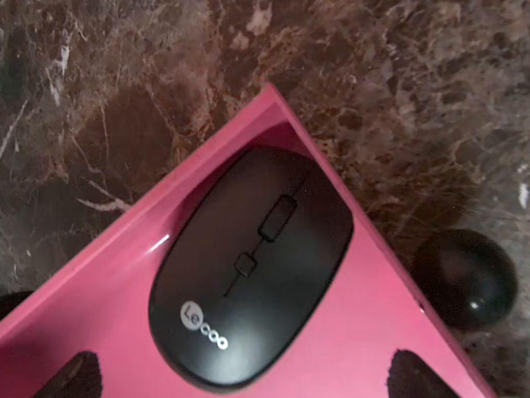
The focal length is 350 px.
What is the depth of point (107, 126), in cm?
24.2
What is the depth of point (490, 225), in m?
0.138
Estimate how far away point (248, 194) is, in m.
0.131
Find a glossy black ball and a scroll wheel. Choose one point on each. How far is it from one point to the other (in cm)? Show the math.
Glossy black ball: at (462, 268), depth ≈ 10.9 cm
Scroll wheel: at (282, 211), depth ≈ 12.6 cm
Gap in the image plane ≈ 5.6 cm
Depth gap = 12.6 - 10.9 = 1.7 cm
Total distance = sqrt(gap in the image plane^2 + depth gap^2) = sqrt(5.6^2 + 1.7^2) = 5.9 cm
